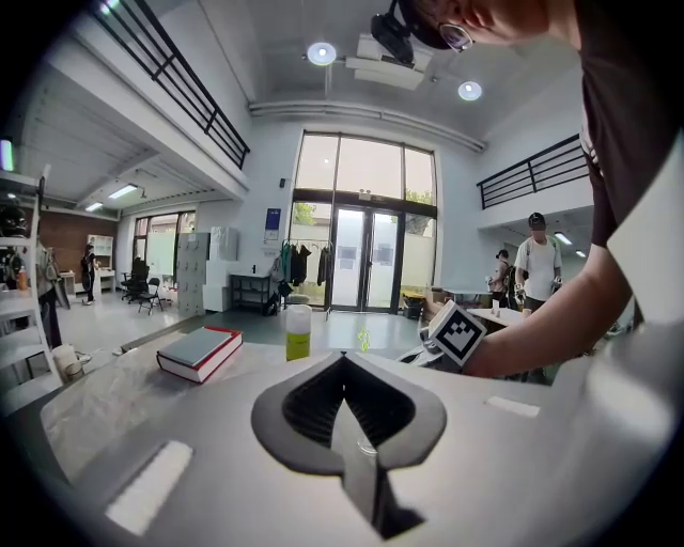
(1) camera to the spot at pixel column 297, row 261 distance pls
(A) 6.54 m
(B) 3.03 m
(C) 14.10 m
Solution: B
(2) What's the 3D distance the spot at pixel column 199, row 287 to the spot at pixel column 343, row 145?
(A) 1.30 m
(B) 2.45 m
(C) 4.61 m
(D) 0.69 m
Solution: C
(3) Which one is less deep in the scene, the spot at pixel column 239, row 277 or the spot at pixel column 384, row 145?
(A) the spot at pixel column 239, row 277
(B) the spot at pixel column 384, row 145
Solution: A
(4) Is the spot at pixel column 199, row 287 less than 1.7 m out from the lens?
(A) No
(B) Yes
Solution: A
(5) Work out how far the spot at pixel column 389, row 127 is from the camera's viewpoint.
(A) 0.91 m
(B) 1.68 m
(C) 3.13 m
Solution: C
(6) The spot at pixel column 283, row 245 is how far from the camera?
(A) 3.12 m
(B) 10.44 m
(C) 5.70 m
Solution: A
